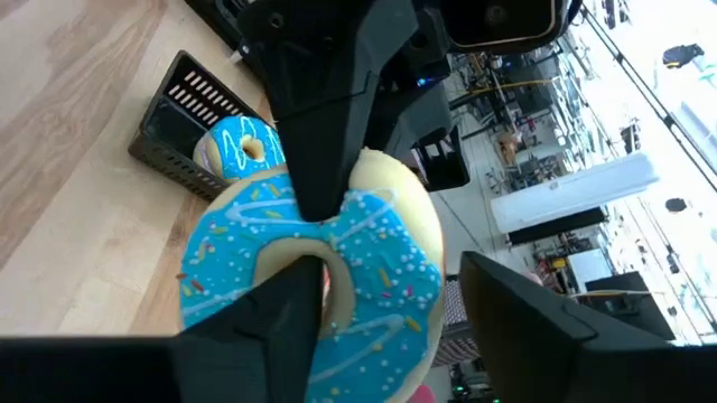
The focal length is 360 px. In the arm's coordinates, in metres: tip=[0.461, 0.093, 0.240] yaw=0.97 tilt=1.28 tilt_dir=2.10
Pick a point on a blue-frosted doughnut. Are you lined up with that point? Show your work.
Blue-frosted doughnut: pixel (325, 279)
Where the gripper would land if lowered vertically: (31, 382)
Error right in the image ≈ -0.014 m, ignoring height (the point only appears right of the landing spot because of the viewpoint)
Error up in the image ≈ -0.007 m, ignoring height (the point only appears above the landing spot because of the viewpoint)
Image right, in the arm's axes = (cos(yaw), sin(yaw)) = (cos(0.97), sin(0.97)) = (0.565, 0.825)
Image up, in the arm's axes = (-sin(yaw), cos(yaw)) = (-0.825, 0.565)
Move = error right × image right + error up × image up = -0.014 × (0.565, 0.825) + (-0.007) × (-0.825, 0.565) = (-0.002, -0.016) m
New position = tip + move = (0.461, 0.093) + (-0.002, -0.016) = (0.459, 0.077) m
Length of the move = √((-0.002)² + (-0.016)²) = 0.016 m
Lined up (within 0.02 m)? 0.016 < 0.02, so yes
